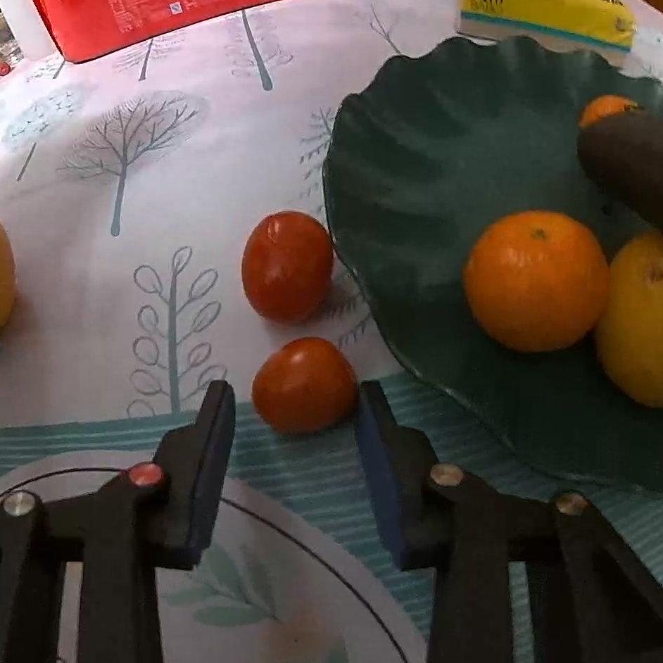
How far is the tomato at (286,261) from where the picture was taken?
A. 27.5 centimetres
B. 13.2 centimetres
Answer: B
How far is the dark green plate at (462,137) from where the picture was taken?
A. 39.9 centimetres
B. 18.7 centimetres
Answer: B
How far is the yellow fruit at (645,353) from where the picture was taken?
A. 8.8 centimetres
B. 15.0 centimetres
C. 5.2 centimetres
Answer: A
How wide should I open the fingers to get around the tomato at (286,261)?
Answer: 2.9 centimetres.
